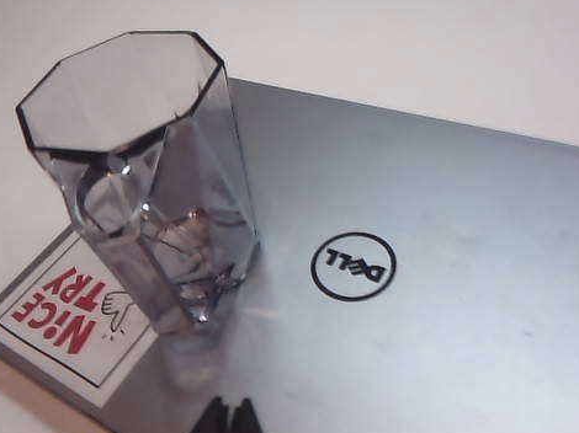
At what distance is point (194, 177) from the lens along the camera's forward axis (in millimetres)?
208

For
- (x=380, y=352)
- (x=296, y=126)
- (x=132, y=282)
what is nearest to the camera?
(x=132, y=282)

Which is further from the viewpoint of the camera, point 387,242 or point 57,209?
point 57,209

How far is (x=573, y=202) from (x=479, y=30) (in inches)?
7.80

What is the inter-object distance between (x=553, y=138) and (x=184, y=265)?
0.229m

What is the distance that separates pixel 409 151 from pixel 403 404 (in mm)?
144

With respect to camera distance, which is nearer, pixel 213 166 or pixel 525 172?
pixel 213 166

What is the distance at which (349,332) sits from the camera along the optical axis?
24.2cm

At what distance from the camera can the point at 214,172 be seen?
21.9cm

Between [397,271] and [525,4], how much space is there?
28.4 centimetres

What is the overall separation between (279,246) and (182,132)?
0.103 metres

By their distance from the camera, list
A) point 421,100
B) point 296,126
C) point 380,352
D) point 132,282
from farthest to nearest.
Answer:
point 421,100 > point 296,126 > point 380,352 > point 132,282

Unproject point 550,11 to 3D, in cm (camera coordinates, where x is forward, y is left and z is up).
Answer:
(41.4, -19.2, 15.2)

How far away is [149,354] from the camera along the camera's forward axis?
25.3 cm

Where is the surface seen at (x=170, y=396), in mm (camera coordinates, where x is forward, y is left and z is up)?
(237, 50, -76)

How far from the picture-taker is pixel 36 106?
0.715 feet

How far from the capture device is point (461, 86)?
373 millimetres

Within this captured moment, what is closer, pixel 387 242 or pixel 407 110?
pixel 387 242

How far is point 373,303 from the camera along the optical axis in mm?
249

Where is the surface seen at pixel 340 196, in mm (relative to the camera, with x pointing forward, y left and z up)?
(297, -27, 11)

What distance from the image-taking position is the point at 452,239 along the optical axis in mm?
265

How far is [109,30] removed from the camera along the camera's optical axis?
52.8 cm

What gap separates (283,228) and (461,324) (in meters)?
0.100
